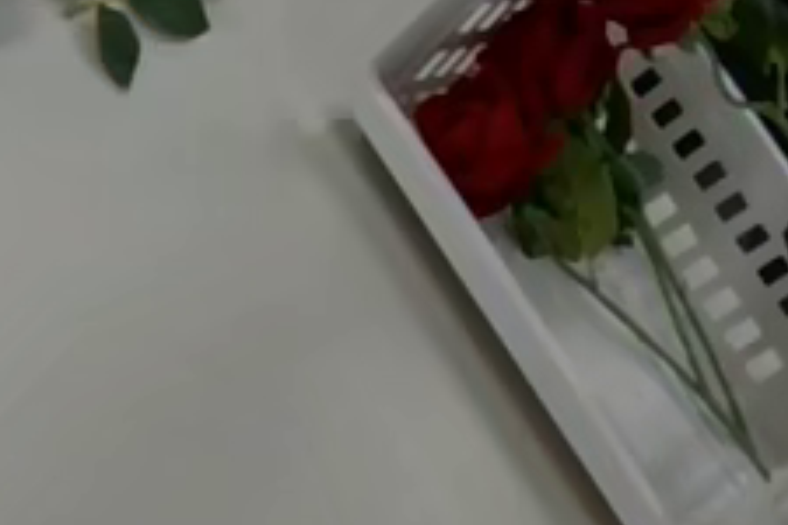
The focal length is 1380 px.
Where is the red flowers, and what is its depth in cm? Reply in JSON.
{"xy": [562, 54], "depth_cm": 75.5}
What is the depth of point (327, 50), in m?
0.81
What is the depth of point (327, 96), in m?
0.78
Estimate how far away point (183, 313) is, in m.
0.62
